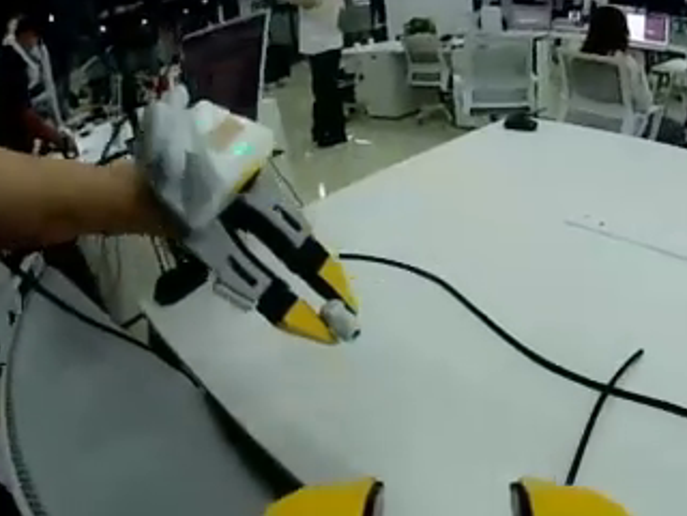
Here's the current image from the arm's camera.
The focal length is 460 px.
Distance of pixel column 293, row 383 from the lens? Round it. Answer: Looks like 48 cm.
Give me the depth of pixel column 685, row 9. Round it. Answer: Somewhere near 226 cm.
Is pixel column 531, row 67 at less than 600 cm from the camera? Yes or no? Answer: Yes.
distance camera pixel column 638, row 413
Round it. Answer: Pixel column 638, row 413 sits about 34 cm away.
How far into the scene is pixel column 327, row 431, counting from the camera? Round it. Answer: Maybe 42 cm.
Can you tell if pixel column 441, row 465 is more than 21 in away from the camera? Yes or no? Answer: No.
